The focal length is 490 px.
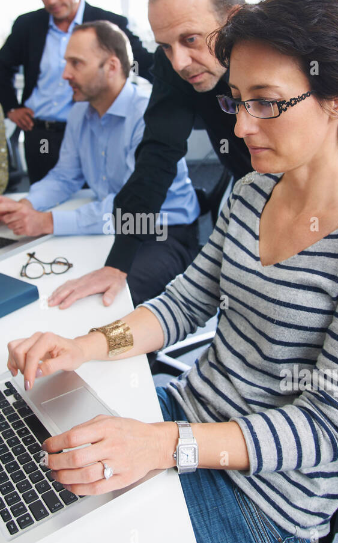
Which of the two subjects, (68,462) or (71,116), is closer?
(68,462)

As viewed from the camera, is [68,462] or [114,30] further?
[114,30]

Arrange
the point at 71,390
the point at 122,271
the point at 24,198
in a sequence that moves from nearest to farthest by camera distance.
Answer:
the point at 71,390
the point at 122,271
the point at 24,198

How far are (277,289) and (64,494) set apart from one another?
48cm

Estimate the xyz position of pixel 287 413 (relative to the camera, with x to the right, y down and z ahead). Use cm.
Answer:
(18, 22, 77)

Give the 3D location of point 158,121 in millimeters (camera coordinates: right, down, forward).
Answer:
(-36, -488, 1567)

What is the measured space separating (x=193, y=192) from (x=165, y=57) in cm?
57

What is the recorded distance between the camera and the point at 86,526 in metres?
0.62

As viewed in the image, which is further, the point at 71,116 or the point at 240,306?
the point at 71,116

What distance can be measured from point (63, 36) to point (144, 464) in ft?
8.79

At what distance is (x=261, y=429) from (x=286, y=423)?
1.5 inches

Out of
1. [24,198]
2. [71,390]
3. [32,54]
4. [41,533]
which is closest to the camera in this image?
[41,533]

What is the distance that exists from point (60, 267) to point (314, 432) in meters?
0.84

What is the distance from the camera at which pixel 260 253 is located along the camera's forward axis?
945mm

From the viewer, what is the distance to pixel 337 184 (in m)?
0.84

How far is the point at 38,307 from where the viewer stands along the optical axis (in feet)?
3.79

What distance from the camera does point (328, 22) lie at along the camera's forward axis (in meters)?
0.76

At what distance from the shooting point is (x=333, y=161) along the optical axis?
2.78ft

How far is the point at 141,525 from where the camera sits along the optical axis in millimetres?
619

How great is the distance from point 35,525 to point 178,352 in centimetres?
154

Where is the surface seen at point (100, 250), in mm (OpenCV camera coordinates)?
(-214, -67, 1511)

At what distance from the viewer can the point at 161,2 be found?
1.29 metres

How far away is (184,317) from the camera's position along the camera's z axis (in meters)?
1.11
